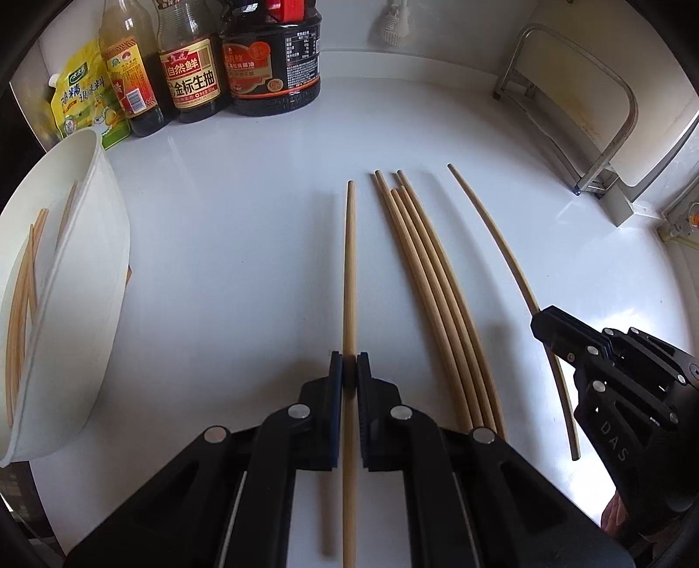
Query: For the point at (314, 396) and the point at (507, 192), whose distance to the camera is larger? Use a full sentence.
Result: Of the point at (314, 396) and the point at (507, 192), the more distant from the viewpoint is the point at (507, 192).
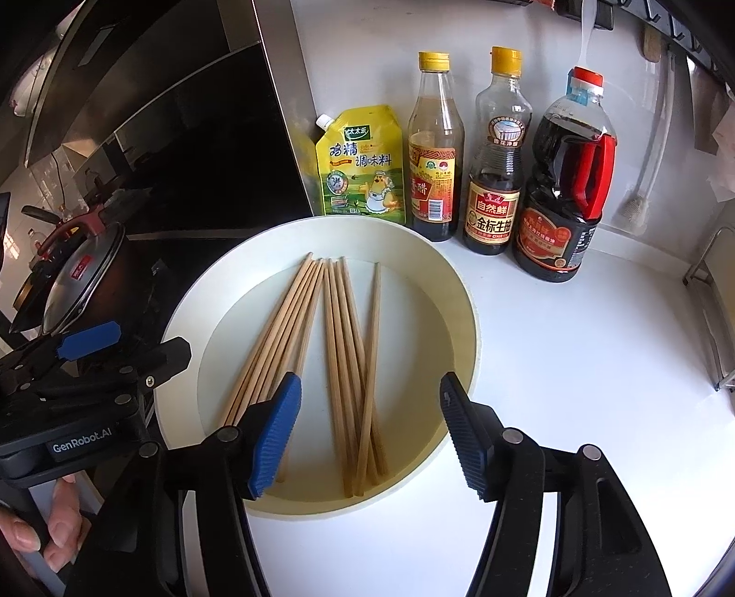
Query: For the point at (436, 537) and the point at (488, 161), whose distance to the camera is larger? Use a full sentence.
Result: Of the point at (436, 537) and the point at (488, 161), the more distant from the viewpoint is the point at (488, 161).
